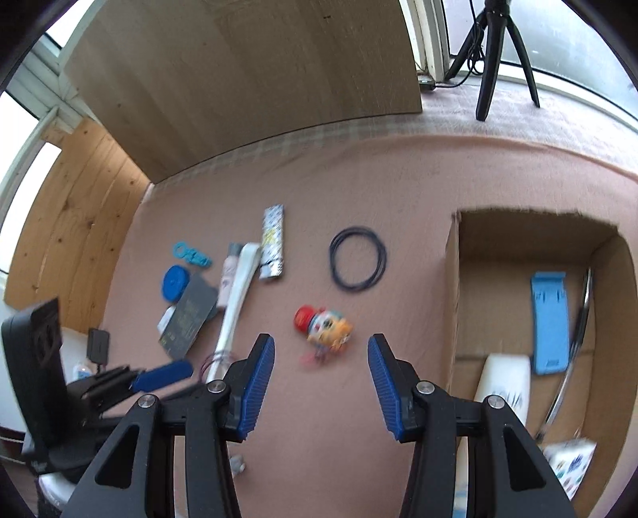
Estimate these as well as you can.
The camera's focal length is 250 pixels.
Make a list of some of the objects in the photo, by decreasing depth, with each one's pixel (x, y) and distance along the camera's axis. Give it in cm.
1. blue bottle cap: [176, 279], 27.7 cm
2. white plastic bottle: [229, 265], 24.2 cm
3. white plastic stick: [249, 261], 23.3 cm
4. black cable ring: [366, 232], 21.8 cm
5. colorful toy figure: [328, 330], 18.5 cm
6. white plastic bottle: [508, 376], 12.0 cm

